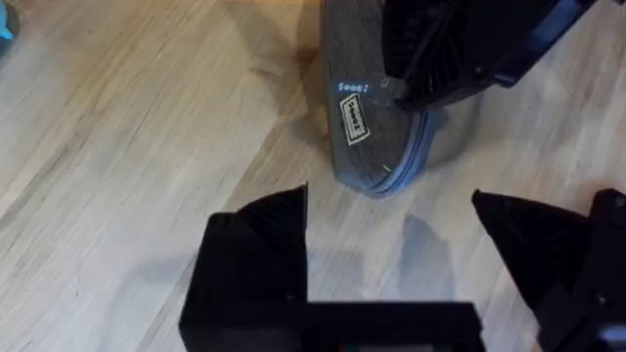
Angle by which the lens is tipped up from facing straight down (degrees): 16
